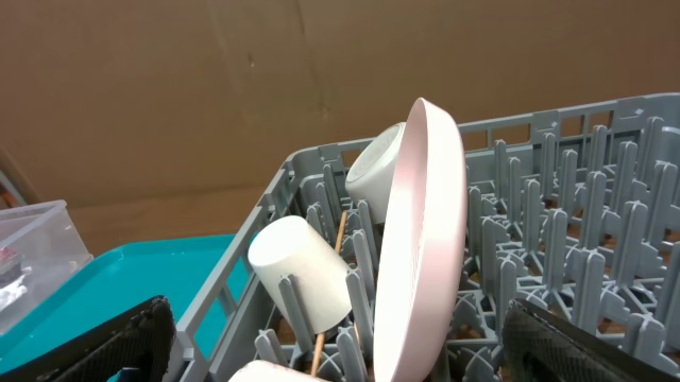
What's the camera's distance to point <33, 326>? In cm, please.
It's about 41.8 centimeters away.
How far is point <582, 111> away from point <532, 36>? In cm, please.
Around 15.4 centimeters.
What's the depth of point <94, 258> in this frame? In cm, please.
Maybe 54.8 centimeters.
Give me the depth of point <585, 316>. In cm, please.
Approximately 23.9 centimeters.
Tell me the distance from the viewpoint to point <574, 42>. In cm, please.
Looks like 48.4 centimeters.
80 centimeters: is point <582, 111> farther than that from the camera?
Nope.
